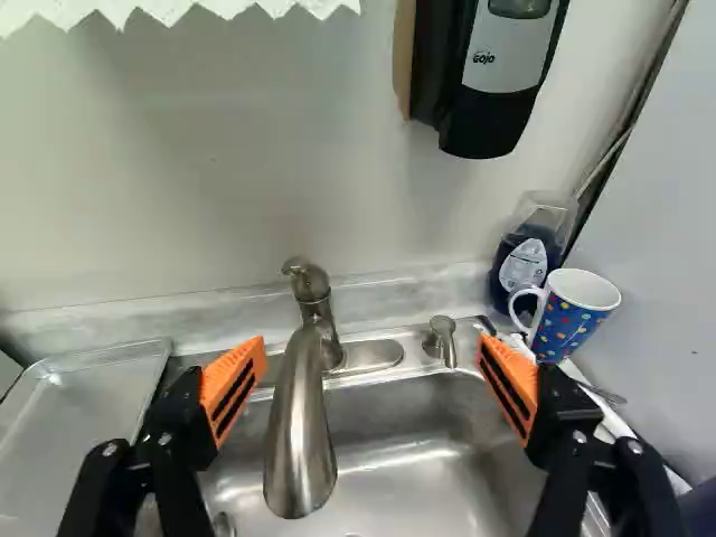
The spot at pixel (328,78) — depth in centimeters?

29.8 cm

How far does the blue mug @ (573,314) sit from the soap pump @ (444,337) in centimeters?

17.4 cm

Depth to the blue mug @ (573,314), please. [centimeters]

35.9 cm

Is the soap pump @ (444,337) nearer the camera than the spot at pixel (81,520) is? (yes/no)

No

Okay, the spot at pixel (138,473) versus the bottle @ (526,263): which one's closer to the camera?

The spot at pixel (138,473)

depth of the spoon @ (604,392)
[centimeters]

37.8 cm

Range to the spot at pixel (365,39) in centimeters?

28.1 cm

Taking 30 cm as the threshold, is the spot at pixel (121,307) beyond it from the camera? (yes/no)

Yes

